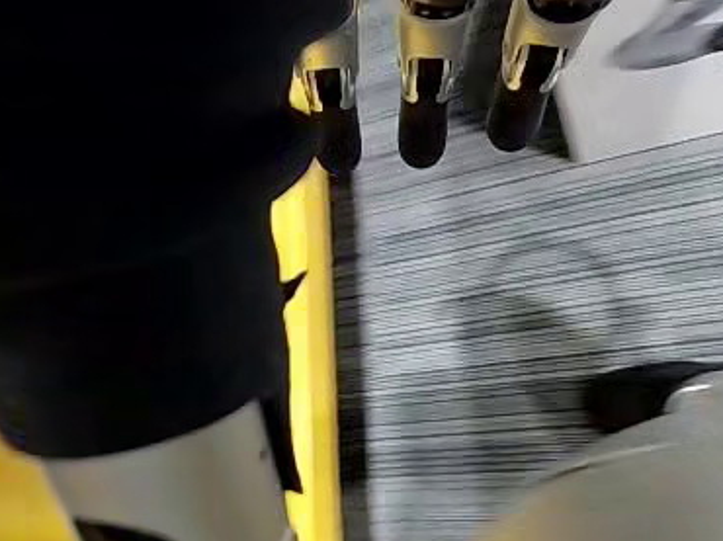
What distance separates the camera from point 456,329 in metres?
0.605

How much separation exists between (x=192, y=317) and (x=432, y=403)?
567 mm

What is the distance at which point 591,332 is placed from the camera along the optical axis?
0.544 m

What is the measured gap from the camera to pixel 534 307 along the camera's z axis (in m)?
0.572

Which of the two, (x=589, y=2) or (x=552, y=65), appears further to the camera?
(x=552, y=65)

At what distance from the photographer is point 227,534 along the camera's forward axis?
0.074 m

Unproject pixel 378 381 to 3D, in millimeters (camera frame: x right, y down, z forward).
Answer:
(17, 121, 638)

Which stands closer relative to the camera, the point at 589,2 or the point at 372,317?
the point at 589,2

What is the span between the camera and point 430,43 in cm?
14.4

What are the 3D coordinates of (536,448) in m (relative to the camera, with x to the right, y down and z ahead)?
(0.165, 0.169, 0.555)

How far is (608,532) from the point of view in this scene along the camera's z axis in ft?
0.358

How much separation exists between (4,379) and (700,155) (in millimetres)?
588

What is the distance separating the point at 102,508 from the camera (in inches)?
2.67

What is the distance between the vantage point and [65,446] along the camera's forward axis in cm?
6.4

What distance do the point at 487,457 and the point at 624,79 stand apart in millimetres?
366

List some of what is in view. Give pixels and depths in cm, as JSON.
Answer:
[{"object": "grey floor", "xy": [596, 272], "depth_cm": 54.9}]

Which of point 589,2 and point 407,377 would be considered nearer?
point 589,2
